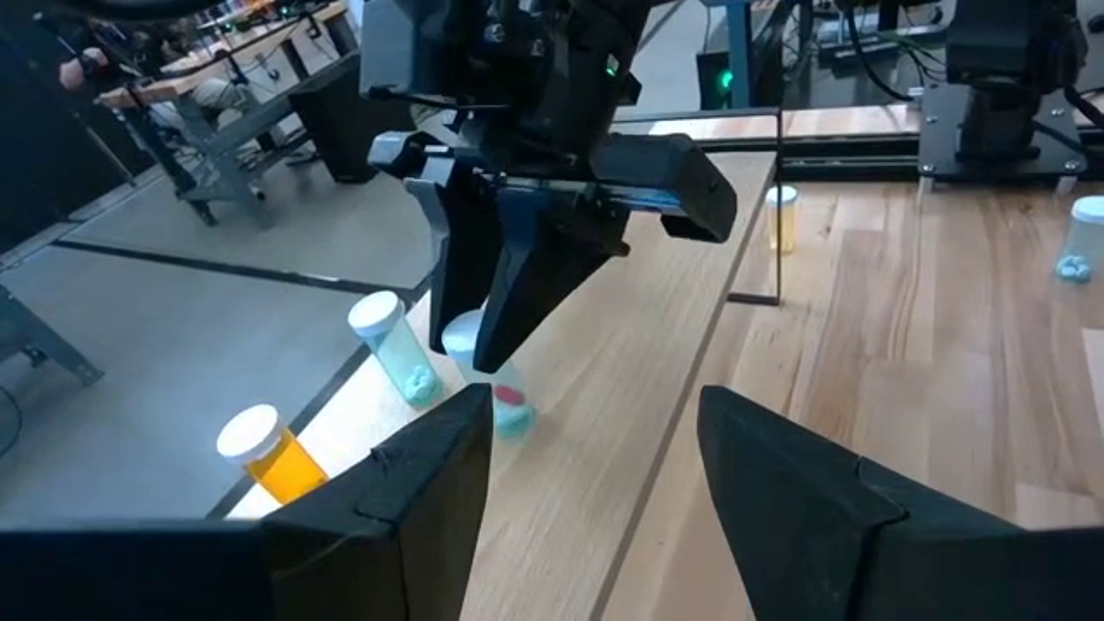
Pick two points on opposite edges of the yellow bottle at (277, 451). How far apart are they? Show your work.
True size: about 2.2 cm
Endpoints: (249, 473), (294, 438)
Apparent size = sqrt((294 - 249)^2 + (473 - 438)^2) = 57 px
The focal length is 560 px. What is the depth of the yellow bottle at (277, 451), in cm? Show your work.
Depth = focal length * true size / apparent size = 560 * 2.2 / 57 = 21.6 cm
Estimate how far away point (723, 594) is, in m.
0.333
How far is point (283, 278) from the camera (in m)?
2.565
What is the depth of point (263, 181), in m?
3.636
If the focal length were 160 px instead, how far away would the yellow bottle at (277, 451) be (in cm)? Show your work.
Depth = focal length * true size / apparent size = 160 * 2.2 / 57 = 6.2 cm
